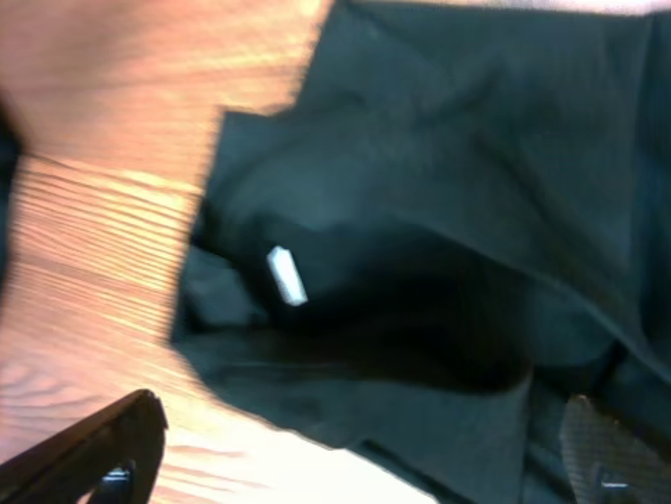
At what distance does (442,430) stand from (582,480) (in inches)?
5.20

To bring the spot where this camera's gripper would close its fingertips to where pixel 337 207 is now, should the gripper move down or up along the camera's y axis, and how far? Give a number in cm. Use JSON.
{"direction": "up", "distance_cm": 5.7}

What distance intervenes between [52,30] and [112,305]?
183 millimetres

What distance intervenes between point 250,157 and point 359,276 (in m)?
0.085

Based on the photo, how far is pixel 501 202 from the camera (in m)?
0.209

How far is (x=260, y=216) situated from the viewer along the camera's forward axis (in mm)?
244

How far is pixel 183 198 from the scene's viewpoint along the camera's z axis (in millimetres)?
284

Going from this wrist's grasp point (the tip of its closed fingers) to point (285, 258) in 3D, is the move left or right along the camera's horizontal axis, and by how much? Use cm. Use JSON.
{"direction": "left", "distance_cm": 3.2}

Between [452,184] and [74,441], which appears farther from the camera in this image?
[452,184]

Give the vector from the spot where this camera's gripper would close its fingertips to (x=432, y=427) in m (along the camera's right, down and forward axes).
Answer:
(0.040, 0.048, 0.116)

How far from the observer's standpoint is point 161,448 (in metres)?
0.098

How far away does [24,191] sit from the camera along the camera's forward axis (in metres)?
0.332

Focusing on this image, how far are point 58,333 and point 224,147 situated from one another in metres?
0.205

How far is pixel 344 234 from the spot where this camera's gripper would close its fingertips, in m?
0.147

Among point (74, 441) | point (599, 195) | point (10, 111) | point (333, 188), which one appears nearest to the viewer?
point (74, 441)

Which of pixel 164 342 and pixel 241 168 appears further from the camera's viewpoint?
pixel 164 342

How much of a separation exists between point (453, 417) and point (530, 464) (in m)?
0.050

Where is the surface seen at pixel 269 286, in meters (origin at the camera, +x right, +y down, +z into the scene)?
(-0.036, 0.019, 0.251)

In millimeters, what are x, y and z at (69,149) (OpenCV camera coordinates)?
(-177, -69, 311)

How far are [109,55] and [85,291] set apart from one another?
15.8cm

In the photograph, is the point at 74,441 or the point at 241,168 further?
the point at 241,168

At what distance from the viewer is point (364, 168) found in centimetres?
22.4

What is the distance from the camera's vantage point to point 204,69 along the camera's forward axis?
10.43 inches

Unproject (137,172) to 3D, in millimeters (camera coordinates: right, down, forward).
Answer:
(-125, -50, 293)

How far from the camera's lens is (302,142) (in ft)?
0.761

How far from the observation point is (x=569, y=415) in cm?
9.1

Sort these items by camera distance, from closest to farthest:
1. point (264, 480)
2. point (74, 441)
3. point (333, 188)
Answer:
point (74, 441), point (333, 188), point (264, 480)
